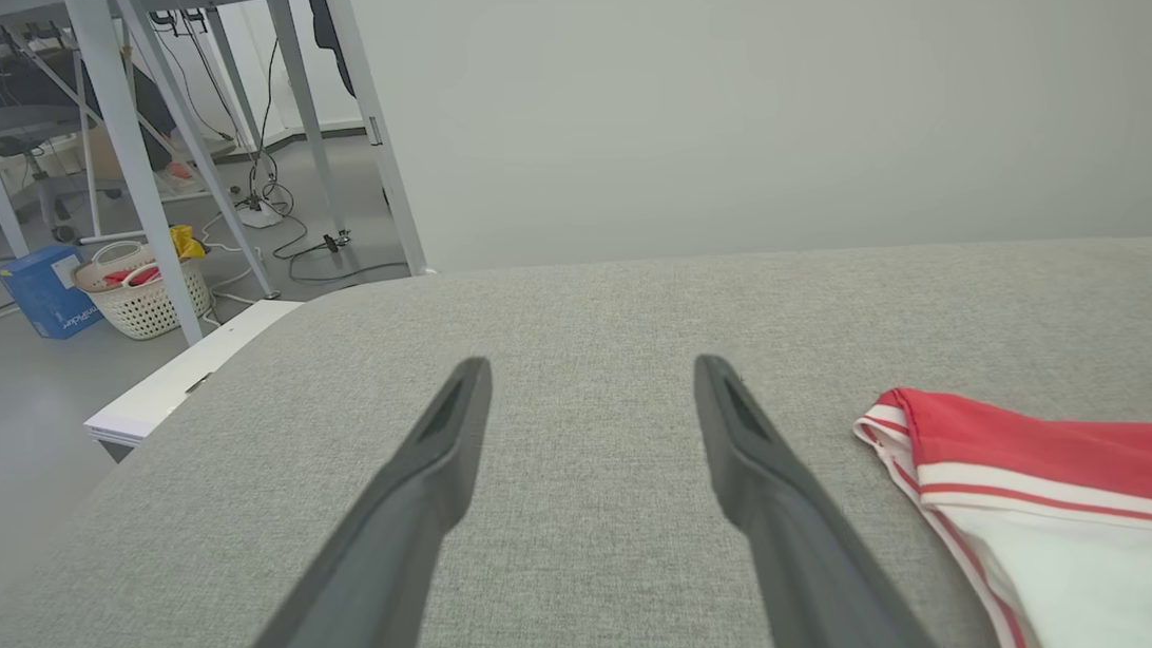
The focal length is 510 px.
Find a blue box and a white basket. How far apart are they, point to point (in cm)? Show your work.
Blue box: at (53, 301), depth ≈ 124.1 cm
White basket: at (137, 306), depth ≈ 117.0 cm
Gap in the image plane ≈ 29.4 cm
Depth gap = 124.1 - 117.0 = 7.1 cm
Distance = sqrt(gap in the image plane^2 + depth gap^2) = sqrt(29.4^2 + 7.1^2) = 30.2 cm
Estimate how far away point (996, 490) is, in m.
0.193
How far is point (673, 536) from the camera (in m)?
0.215
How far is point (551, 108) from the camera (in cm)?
60.3
